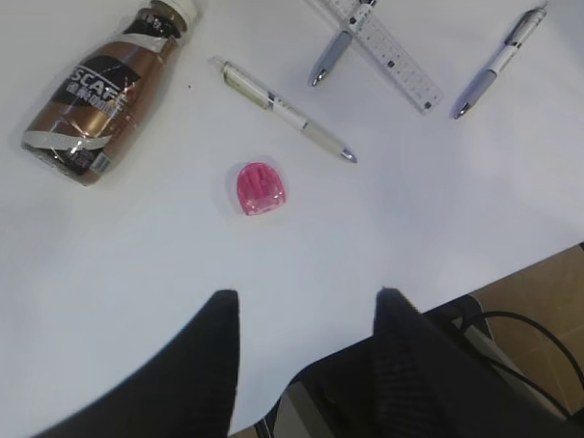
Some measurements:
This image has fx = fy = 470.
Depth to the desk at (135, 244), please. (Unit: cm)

Its depth is about 38.3 cm.

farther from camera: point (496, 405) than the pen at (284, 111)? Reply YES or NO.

NO

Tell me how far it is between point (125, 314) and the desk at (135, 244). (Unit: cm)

Straight line: 5.5 cm.

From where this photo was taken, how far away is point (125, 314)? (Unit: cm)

About 37.9 cm.

